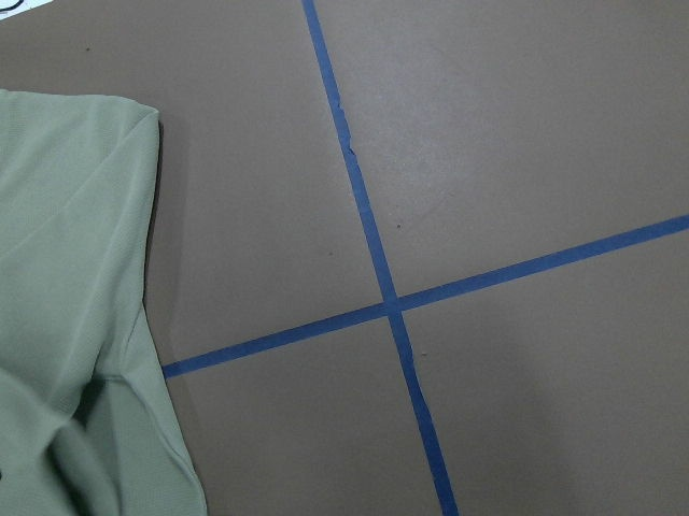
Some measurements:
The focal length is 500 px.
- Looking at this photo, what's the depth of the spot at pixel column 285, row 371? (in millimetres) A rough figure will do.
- about 354 millimeters
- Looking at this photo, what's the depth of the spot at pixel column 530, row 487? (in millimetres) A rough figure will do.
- about 307 millimeters
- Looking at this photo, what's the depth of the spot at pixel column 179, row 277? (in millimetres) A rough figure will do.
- about 390 millimeters
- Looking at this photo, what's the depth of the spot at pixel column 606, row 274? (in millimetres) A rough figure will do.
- about 338 millimeters
